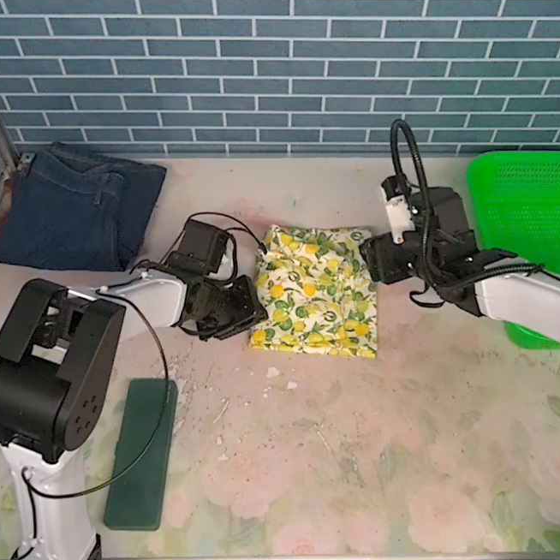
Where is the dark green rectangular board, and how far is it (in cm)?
(137, 497), 81.1 cm
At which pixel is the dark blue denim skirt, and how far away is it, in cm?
(71, 206), 107.6 cm
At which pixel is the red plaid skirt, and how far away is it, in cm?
(10, 185), 112.3 cm
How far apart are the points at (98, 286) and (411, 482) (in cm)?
52.1
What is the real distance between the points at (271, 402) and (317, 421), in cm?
7.3
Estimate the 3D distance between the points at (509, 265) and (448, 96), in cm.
55.0
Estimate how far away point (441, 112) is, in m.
1.201
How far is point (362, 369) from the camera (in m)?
0.956
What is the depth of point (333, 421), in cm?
90.2
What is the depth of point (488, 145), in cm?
126.2
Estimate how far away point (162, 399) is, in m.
0.893
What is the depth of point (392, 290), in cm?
104.8
